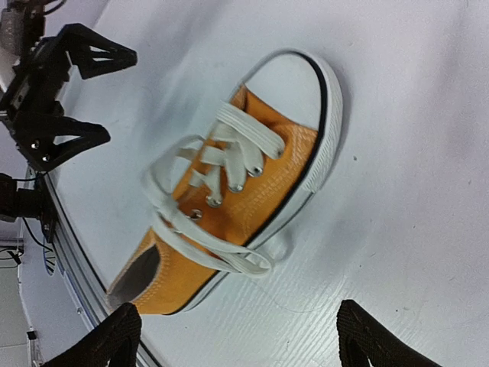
The camera depth at the shoe seen at (263, 160) is 16cm.
Aligning the TCP with the shoe seen at (263, 160) requires a shift to the right.
